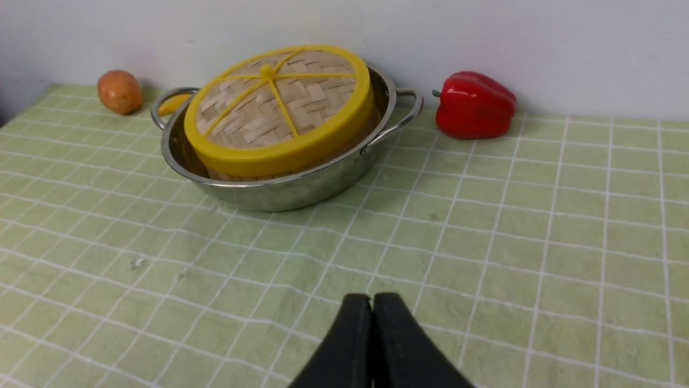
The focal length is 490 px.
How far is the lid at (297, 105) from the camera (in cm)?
54.7
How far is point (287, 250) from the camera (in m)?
0.51
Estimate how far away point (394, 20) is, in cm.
59.9
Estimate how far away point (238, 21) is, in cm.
68.0
